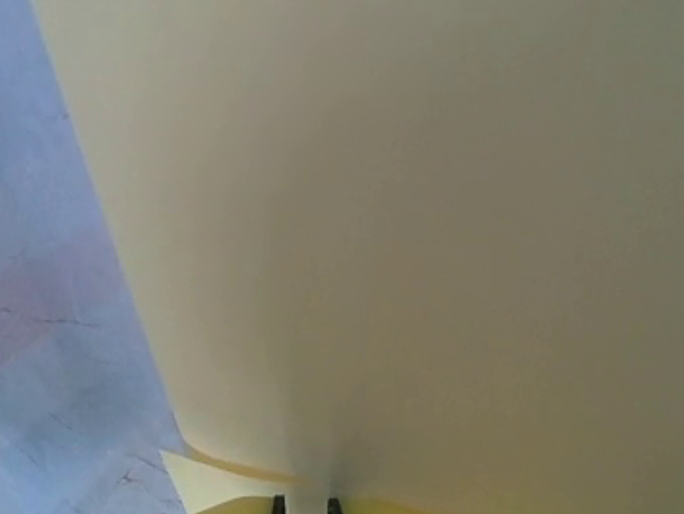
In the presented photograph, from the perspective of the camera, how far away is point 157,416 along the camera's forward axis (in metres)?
0.115

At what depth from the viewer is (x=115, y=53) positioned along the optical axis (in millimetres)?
77

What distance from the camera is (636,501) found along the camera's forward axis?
6.6cm

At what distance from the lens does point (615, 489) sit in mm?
66

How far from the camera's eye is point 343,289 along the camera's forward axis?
0.074 metres

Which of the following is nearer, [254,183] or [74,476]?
[254,183]

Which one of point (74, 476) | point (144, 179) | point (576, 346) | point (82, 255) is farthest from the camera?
point (74, 476)

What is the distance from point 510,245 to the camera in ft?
0.199

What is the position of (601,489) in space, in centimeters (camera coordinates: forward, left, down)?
(6.7, -2.2, 2.0)

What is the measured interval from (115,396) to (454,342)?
0.071m

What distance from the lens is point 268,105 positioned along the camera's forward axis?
0.069 metres

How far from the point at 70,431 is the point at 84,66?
0.083 meters

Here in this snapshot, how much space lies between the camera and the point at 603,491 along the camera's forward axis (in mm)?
67

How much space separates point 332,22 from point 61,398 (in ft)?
0.329

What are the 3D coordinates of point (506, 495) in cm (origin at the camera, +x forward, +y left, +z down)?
(7.4, -1.6, 2.3)

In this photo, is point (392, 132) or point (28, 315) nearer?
point (392, 132)

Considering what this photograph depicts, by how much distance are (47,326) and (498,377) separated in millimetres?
85

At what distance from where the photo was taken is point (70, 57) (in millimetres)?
82

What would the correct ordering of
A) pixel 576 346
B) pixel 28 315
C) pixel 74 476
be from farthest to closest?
pixel 74 476 → pixel 28 315 → pixel 576 346

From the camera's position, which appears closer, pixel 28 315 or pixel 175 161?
pixel 175 161

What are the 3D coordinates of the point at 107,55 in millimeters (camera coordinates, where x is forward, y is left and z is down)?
(78, 25, -21)

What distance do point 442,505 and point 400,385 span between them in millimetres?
15
